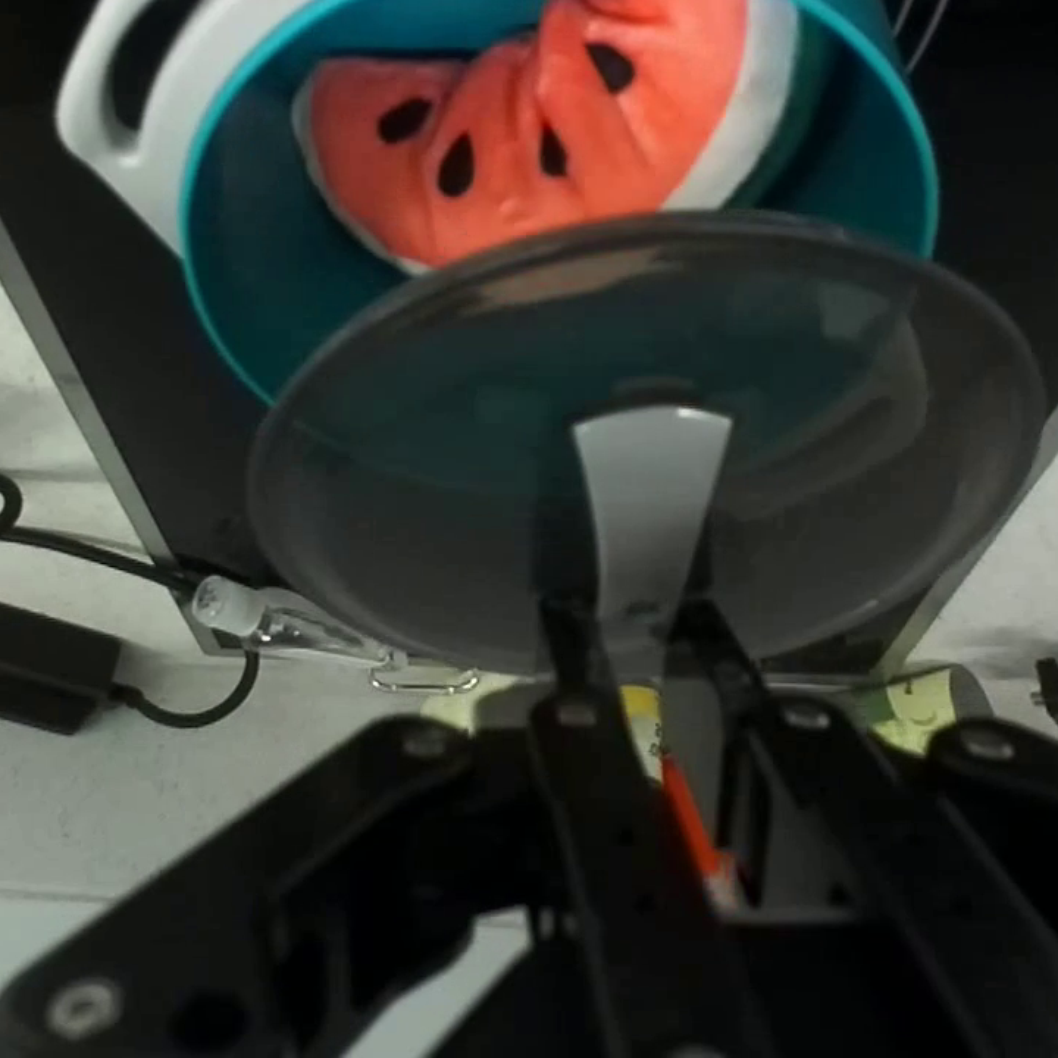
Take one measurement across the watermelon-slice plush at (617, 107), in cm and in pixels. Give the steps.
Physical span ≈ 9.5 cm
Opposite edges: (309, 175), (796, 68)
Apparent span = √((796 - 309)² + (175 - 68)²) = 499 px
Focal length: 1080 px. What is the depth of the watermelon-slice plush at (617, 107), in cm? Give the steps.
Distance = focal length × physical span / apparent span = 1080 × 9.5 / 499 = 20.6 cm
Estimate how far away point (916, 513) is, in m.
0.170
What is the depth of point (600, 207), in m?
0.191
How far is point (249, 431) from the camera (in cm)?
34.4
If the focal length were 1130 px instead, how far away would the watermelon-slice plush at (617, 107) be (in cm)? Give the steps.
Distance = focal length × physical span / apparent span = 1130 × 9.5 / 499 = 21.5 cm
